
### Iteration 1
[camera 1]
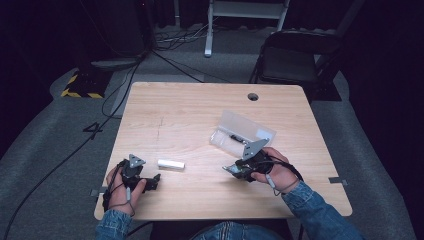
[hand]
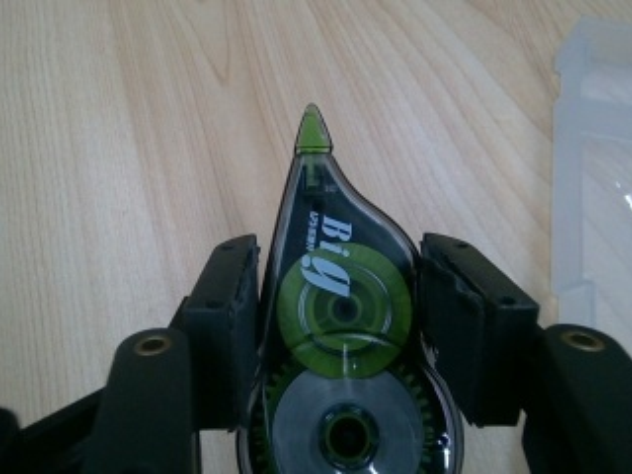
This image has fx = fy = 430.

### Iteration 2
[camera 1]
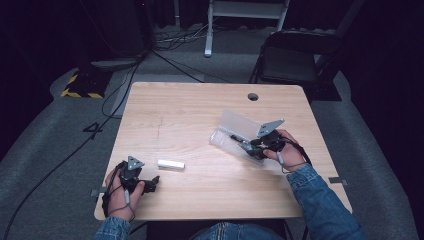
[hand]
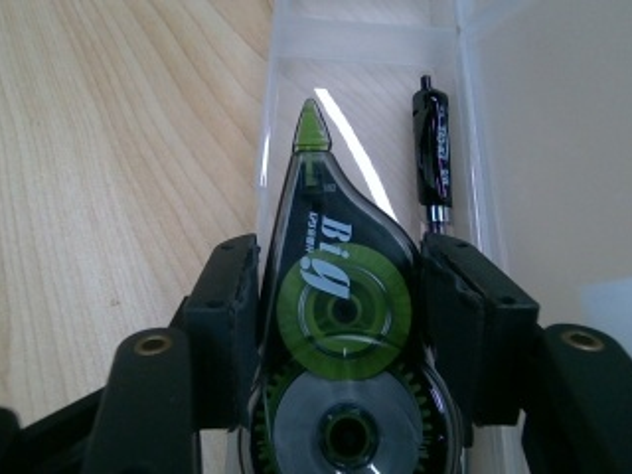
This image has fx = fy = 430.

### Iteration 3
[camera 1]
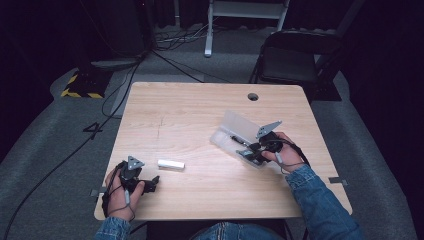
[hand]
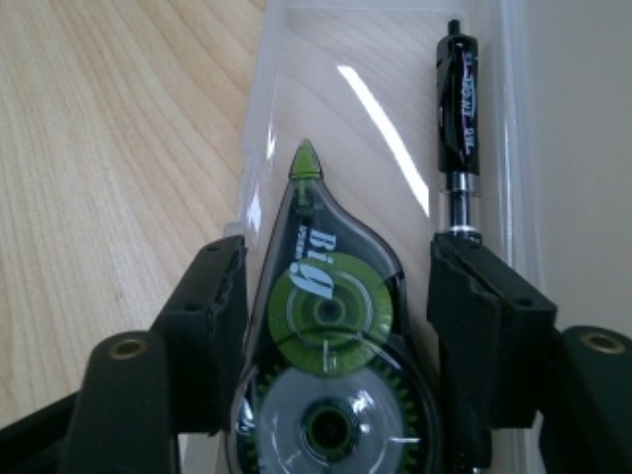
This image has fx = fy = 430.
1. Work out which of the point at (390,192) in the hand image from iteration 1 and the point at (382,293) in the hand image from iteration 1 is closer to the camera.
The point at (382,293) in the hand image from iteration 1.
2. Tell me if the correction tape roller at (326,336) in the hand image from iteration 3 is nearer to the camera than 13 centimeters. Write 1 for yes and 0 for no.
1
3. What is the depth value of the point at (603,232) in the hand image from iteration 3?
~12.6 centimeters.
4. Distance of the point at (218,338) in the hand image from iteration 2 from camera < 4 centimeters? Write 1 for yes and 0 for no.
0
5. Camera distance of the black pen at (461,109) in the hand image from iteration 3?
~12.7 centimeters.
